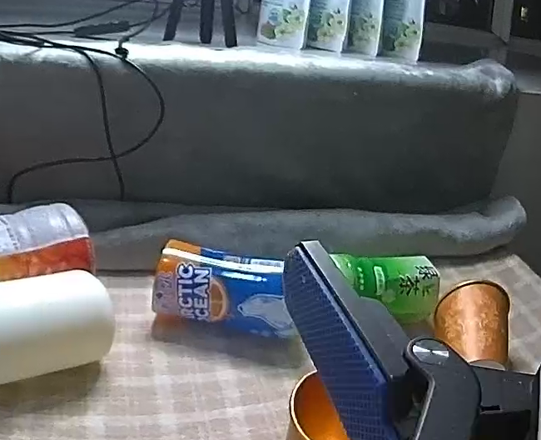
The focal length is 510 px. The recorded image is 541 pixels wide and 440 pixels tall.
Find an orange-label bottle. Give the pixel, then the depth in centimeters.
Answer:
[26,242], 35.3 centimeters

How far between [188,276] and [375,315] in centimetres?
31.1

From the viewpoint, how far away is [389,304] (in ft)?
1.42

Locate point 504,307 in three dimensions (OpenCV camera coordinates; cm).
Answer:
(20.3, 8.2, 40.2)

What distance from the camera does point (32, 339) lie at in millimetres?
297

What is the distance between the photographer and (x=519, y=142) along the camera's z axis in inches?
24.85

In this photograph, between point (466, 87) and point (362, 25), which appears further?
point (362, 25)

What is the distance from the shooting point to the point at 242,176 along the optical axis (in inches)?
20.36

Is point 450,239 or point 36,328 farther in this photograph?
point 450,239

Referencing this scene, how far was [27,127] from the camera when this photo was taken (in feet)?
1.40

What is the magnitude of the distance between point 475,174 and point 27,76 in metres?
0.54

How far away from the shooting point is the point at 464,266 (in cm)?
57.2

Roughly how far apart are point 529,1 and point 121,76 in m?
1.55

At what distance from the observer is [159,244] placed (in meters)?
0.47

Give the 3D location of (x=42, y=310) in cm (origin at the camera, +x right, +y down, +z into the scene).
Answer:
(-14.2, 6.3, 30.7)

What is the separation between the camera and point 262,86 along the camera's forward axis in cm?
48.2

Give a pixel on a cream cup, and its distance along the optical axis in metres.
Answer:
(37, 325), 0.301 metres

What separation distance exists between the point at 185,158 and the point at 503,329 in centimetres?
33.3

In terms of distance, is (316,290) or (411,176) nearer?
(316,290)
